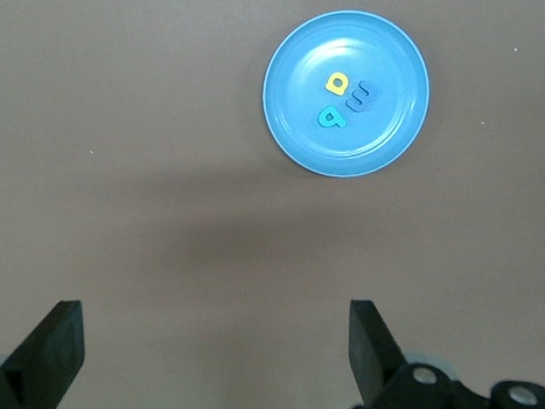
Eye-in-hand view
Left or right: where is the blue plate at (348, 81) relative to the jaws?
right
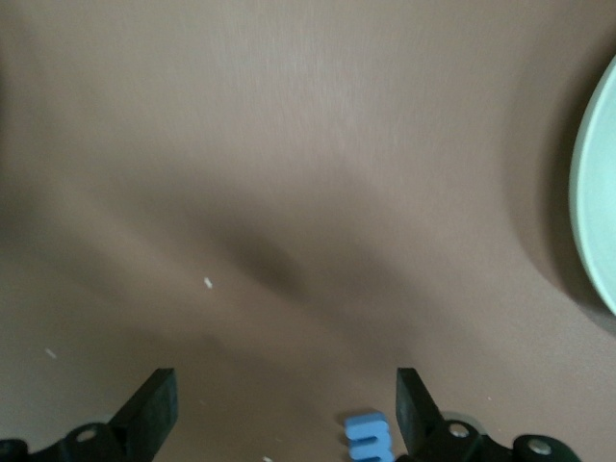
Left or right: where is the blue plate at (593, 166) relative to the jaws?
right
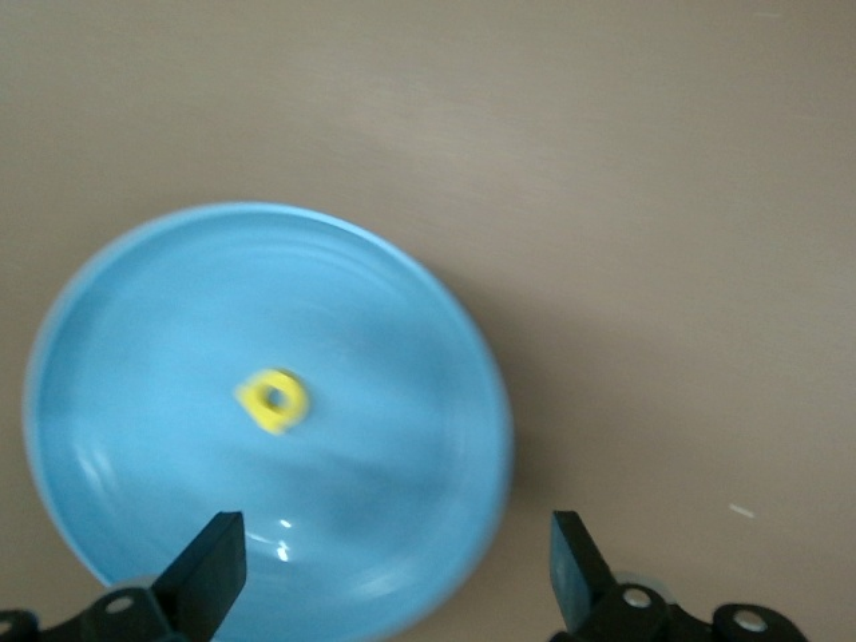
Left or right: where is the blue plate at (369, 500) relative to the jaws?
left
